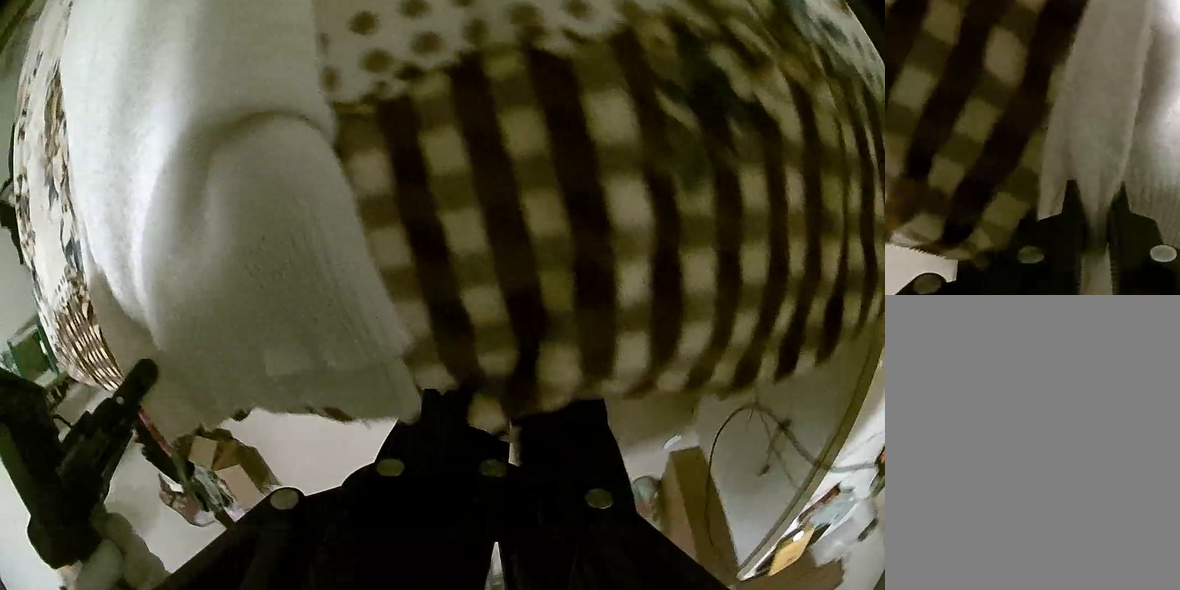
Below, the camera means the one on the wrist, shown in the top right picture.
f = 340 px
<question>Along the viewing direction, how far away is the surface at (1107, 107)? Use cm.</question>
<answer>11.9 cm</answer>
<question>Tell me how far it is between the surface at (888, 118) and the surface at (1107, 107). Use cm.</question>
<answer>9.2 cm</answer>
<question>What distance is there between the surface at (1103, 206) and the surface at (950, 69)? Use cm.</question>
<answer>8.4 cm</answer>
<question>I wonder if the surface at (888, 118) is further away from the camera than the surface at (902, 204). (yes/no)</question>
<answer>no</answer>
<question>the depth at the surface at (1029, 80)? Use cm.</question>
<answer>14.8 cm</answer>
<question>What's the depth to the surface at (1103, 206)? Use cm.</question>
<answer>11.2 cm</answer>
<question>At what distance from the camera does the surface at (950, 69) appear? Use cm.</question>
<answer>13.8 cm</answer>
